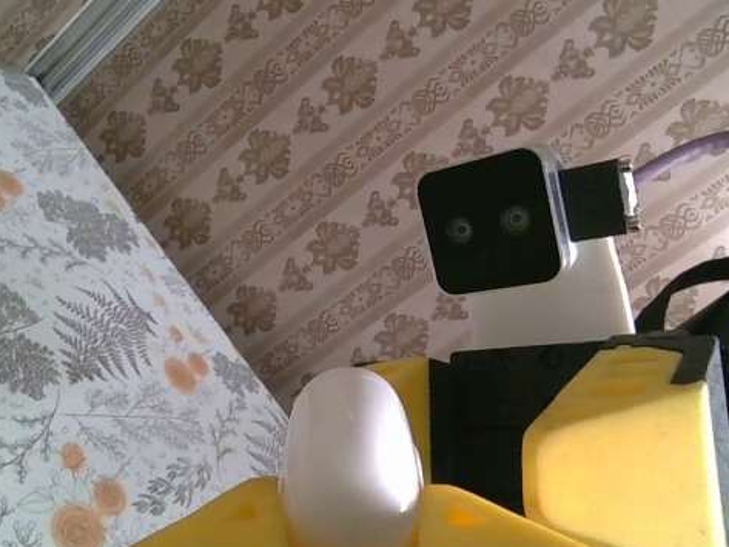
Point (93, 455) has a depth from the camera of 42.9 centimeters.
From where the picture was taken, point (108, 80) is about 77.2 centimeters away.
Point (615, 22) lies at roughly 66.5 centimeters from the camera.
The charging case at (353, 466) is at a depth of 7.9 centimeters.
